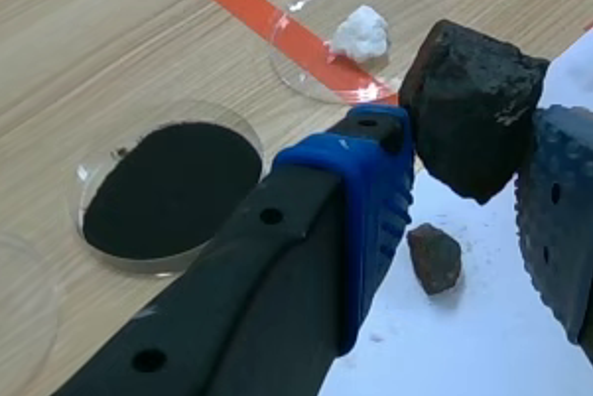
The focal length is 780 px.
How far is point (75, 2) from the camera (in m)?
0.43
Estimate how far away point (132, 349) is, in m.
0.08
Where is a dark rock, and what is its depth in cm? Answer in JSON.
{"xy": [471, 91], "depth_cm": 13.4}
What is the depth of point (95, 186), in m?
0.35
